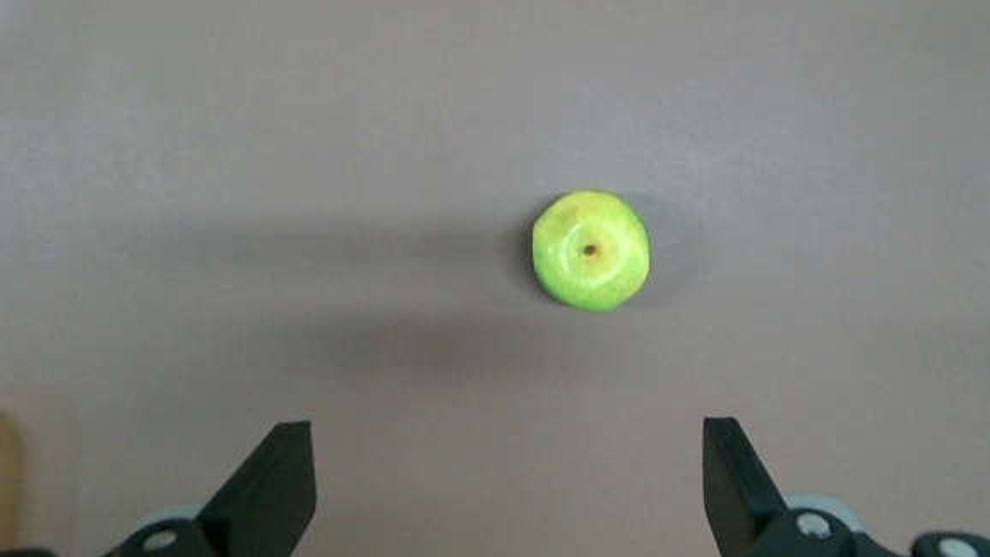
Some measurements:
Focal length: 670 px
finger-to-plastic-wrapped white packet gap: No plastic-wrapped white packet in this image
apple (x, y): <590, 247>
